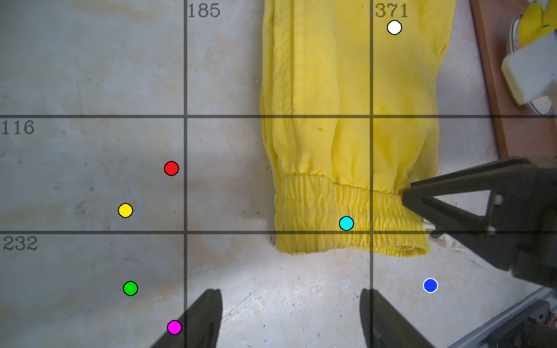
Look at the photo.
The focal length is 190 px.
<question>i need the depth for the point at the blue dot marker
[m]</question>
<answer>0.250 m</answer>
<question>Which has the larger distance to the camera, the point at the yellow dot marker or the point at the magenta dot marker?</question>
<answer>the point at the yellow dot marker</answer>
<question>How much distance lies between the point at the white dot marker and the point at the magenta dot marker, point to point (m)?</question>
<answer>0.296 m</answer>
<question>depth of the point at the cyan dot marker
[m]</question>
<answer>0.163 m</answer>
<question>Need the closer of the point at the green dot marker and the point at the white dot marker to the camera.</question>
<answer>the point at the green dot marker</answer>
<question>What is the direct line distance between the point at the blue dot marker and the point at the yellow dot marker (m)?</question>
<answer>0.339 m</answer>
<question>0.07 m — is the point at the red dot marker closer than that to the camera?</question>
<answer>no</answer>
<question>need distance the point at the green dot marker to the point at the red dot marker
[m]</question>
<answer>0.080 m</answer>
